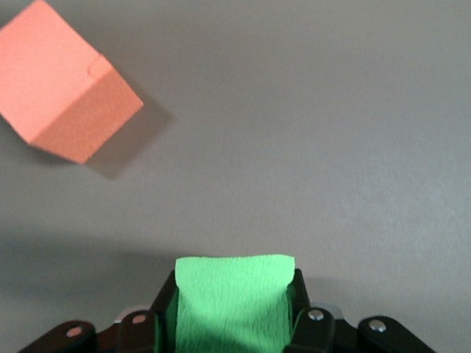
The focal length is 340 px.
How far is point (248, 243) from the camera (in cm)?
22.4
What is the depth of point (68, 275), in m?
0.219
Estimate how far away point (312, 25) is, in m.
0.259
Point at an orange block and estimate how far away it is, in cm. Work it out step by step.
Position in the image: (60, 94)
Opposite edges: (10, 124), (91, 46)
Apparent size = sqrt((91 - 10)^2 + (124 - 46)^2) = 112 px
True size: about 5.9 cm
Depth = focal length * true size / apparent size = 340 * 5.9 / 112 = 17.9 cm
